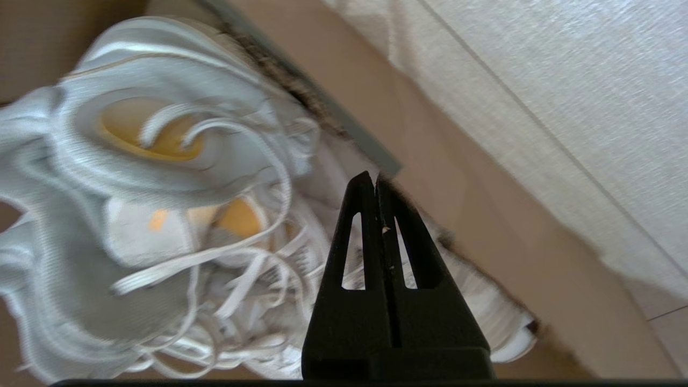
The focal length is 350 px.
### What's the straight distance from pixel 471,120 over to pixel 356,16, in centimeters? A rough figure will do. Tell me briefly.
Close to 10 cm.

### What's the depth to pixel 392,57, in centimeters? A rough figure will do. Tell me briefly.
It's 22 cm away.

### How far away does pixel 471,120 sit from the point where this was shot, in centimeters? A rough figure will do. Tell me briefly.
I'd estimate 23 cm.

